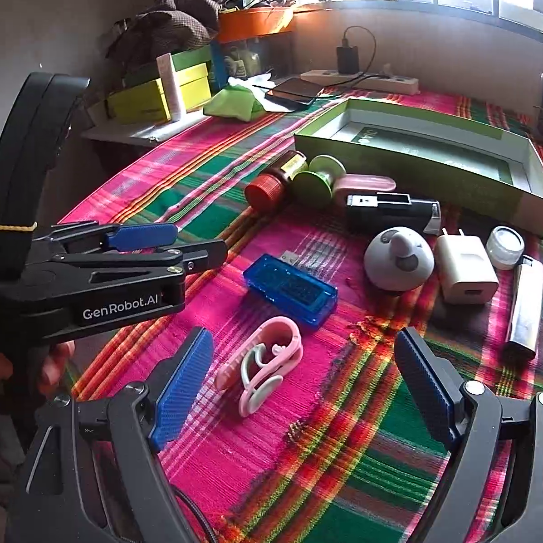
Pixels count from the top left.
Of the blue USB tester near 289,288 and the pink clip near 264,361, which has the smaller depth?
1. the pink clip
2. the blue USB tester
1
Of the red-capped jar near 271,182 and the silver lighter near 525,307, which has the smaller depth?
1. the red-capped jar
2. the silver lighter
2
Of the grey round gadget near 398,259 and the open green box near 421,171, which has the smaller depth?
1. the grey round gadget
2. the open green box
1
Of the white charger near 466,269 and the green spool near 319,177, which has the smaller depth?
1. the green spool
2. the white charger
2
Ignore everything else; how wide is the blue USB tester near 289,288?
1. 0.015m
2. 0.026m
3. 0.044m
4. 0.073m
2
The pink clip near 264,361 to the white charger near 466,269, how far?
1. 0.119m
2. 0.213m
1
